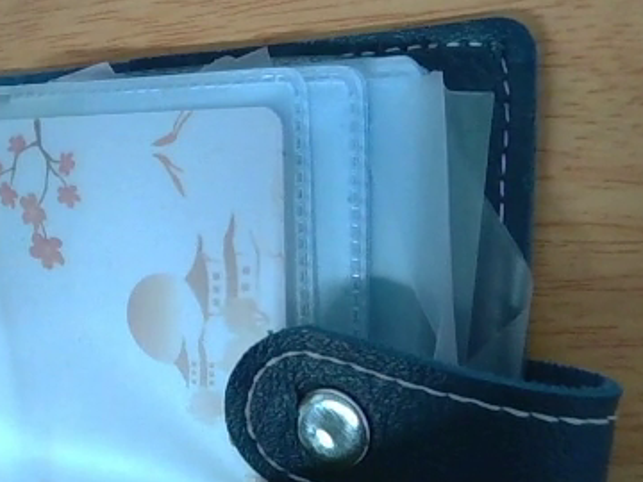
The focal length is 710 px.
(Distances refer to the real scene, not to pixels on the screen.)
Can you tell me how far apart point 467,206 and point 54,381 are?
66 millimetres

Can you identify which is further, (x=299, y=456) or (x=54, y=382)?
(x=54, y=382)

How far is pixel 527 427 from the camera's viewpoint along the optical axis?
0.069m

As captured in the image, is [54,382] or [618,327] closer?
[618,327]

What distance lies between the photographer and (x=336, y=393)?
7.7 cm

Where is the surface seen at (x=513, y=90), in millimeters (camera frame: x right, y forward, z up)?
(22, 83, 17)

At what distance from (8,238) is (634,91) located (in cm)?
8.8

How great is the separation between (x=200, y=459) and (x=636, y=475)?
5.5 cm

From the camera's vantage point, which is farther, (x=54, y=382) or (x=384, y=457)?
(x=54, y=382)

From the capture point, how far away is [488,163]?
0.083 meters

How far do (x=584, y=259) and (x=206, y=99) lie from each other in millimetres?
50

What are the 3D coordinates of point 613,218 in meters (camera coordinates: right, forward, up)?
(0.034, 0.083, 0.002)

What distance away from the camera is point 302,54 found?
9.5 cm

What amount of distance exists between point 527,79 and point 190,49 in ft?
0.164

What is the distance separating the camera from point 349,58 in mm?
87

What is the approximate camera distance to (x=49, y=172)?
0.100 m

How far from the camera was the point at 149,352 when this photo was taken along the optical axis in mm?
96

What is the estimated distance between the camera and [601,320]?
3.33 inches

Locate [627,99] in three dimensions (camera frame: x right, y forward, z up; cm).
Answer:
(3.5, 8.2, 1.6)

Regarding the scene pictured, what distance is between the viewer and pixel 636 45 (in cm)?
8.1

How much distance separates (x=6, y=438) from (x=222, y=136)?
0.208 feet
